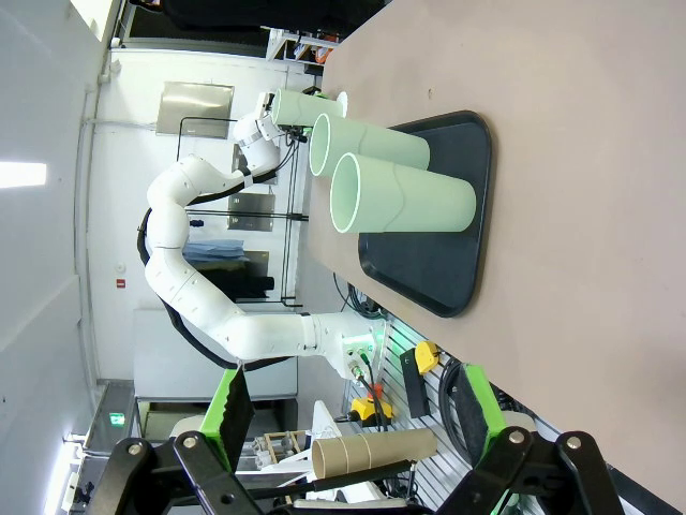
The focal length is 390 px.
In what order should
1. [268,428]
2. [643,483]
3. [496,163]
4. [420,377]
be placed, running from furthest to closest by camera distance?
[268,428]
[420,377]
[496,163]
[643,483]

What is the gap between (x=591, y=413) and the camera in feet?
0.922

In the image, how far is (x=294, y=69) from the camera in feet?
13.286

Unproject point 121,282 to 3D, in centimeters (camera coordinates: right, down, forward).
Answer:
(-253.7, 14.1, 390.7)

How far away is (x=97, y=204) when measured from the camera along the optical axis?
3.648 metres

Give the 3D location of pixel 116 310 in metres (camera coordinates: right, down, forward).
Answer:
(-2.649, 0.466, 3.943)

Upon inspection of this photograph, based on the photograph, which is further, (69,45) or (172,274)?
(69,45)

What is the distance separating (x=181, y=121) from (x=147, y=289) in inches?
74.77

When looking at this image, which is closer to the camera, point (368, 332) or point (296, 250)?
point (368, 332)

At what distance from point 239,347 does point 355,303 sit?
333 mm

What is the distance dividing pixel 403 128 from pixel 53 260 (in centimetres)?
360.6

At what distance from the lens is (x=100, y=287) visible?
3830 mm

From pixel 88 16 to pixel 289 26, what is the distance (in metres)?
2.547

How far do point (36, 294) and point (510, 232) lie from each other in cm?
350.7

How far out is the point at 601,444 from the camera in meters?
0.263

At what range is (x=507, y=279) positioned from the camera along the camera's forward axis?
0.397m

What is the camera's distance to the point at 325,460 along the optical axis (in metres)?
0.651

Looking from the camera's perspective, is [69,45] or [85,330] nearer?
[69,45]

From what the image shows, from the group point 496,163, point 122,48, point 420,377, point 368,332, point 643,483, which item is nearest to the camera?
point 643,483

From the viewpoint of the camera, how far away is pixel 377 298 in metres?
0.687

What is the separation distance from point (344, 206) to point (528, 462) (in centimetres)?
38.6

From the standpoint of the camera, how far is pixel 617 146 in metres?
0.262

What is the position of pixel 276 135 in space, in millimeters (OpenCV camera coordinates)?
(-196, -377, 1037)
